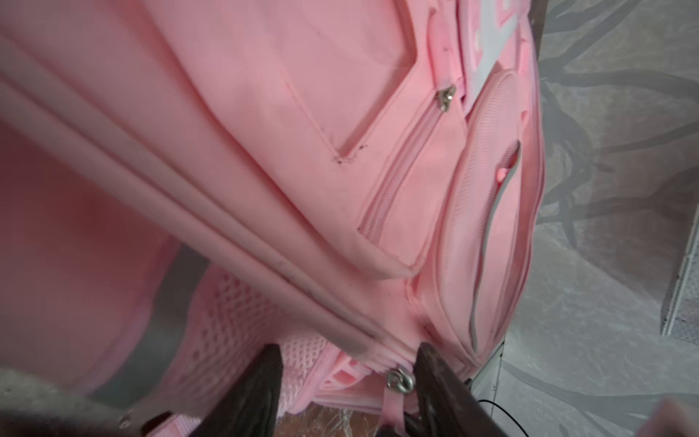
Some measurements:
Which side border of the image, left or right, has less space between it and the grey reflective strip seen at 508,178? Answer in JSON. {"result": "right"}
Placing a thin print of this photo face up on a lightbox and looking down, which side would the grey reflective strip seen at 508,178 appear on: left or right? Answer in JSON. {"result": "right"}
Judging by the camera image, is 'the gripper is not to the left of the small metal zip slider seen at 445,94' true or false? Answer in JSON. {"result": "false"}
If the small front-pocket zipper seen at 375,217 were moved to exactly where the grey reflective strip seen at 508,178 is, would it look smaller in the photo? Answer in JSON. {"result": "yes"}
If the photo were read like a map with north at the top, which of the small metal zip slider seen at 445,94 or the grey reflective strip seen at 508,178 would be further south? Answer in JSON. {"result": "the grey reflective strip"}
